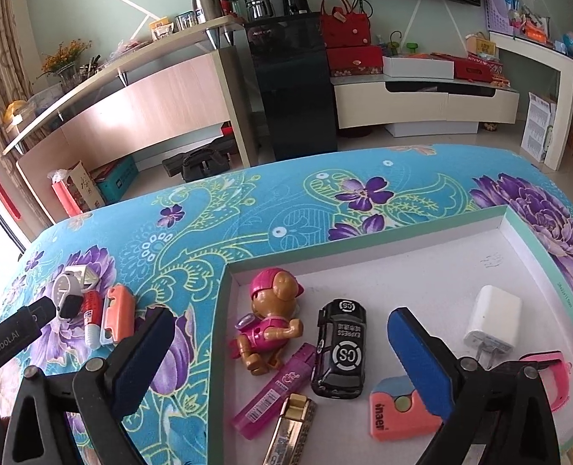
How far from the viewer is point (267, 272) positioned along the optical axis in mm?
185

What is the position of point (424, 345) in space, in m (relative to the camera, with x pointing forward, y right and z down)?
(0.076, 0.049, 0.040)

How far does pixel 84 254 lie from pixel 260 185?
29.5cm

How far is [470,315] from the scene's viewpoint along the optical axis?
15.8 cm

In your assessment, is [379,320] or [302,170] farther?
[302,170]

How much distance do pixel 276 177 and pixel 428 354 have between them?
11.49 inches

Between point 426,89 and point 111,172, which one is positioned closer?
point 426,89

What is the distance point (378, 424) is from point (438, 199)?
23.9cm

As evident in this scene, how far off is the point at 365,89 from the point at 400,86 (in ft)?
0.652

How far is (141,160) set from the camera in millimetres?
1525

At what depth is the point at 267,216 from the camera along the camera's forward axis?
28.5 centimetres

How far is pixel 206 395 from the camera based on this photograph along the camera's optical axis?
15.9cm

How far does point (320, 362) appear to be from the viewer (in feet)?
0.466

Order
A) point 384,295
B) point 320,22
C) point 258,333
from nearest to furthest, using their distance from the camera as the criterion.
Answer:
point 258,333 < point 384,295 < point 320,22

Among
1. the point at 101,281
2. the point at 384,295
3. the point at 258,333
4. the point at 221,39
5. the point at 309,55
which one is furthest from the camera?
the point at 221,39

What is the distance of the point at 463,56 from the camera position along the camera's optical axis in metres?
1.145

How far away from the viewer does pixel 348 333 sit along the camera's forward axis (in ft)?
0.482

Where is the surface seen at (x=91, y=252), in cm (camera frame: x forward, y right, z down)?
(30.9, -29.3, 3.0)

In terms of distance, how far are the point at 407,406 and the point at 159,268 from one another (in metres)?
0.264

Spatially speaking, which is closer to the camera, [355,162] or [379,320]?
[379,320]

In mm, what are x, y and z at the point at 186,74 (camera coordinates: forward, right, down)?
(1053, -493, -800)

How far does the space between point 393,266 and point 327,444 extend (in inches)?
5.96

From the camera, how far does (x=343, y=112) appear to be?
3.706 feet
